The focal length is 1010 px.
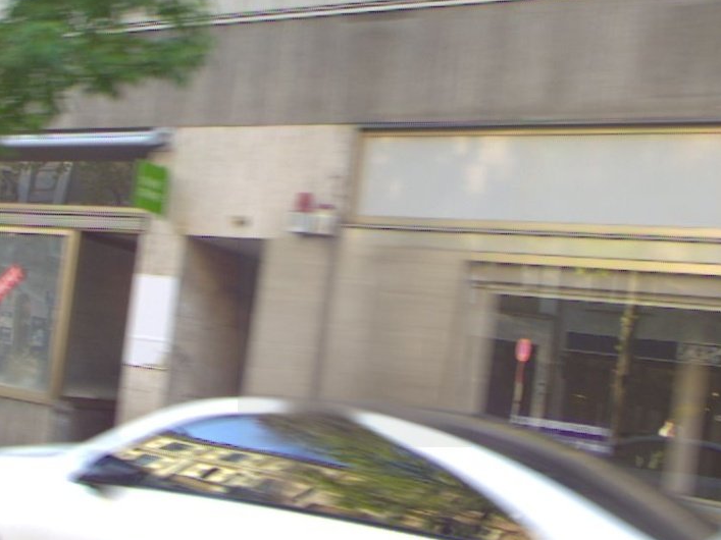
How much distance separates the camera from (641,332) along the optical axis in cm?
1773

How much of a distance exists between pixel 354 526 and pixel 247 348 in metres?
8.60

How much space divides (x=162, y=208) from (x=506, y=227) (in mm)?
3929

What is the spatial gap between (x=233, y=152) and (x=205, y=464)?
668 cm

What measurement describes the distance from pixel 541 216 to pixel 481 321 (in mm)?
1058

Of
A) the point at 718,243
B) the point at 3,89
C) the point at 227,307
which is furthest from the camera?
the point at 227,307

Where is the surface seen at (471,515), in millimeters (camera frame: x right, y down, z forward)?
(410, 883, 3757)

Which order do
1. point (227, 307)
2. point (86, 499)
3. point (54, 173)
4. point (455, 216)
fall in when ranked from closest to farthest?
point (86, 499) → point (455, 216) → point (227, 307) → point (54, 173)

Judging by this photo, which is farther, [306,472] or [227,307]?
[227,307]

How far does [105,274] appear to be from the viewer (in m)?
12.4

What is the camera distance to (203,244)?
11.4 metres

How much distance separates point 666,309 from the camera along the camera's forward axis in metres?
8.85

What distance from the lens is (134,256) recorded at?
1281 centimetres

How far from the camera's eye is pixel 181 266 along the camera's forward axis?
11053 millimetres

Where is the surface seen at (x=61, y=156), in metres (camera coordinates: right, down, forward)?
(-4.02, -1.47, 13.39)

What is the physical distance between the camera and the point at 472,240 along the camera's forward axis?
9589 millimetres

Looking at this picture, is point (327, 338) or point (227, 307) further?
point (227, 307)

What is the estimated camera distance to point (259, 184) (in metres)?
10.7

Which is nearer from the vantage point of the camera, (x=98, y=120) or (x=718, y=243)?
(x=718, y=243)

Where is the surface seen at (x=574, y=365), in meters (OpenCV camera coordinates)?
(3.57, 1.57, 17.29)

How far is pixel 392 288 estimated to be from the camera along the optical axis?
11.4m

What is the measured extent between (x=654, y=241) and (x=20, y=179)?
10.3 metres

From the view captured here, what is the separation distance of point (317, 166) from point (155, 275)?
227 centimetres
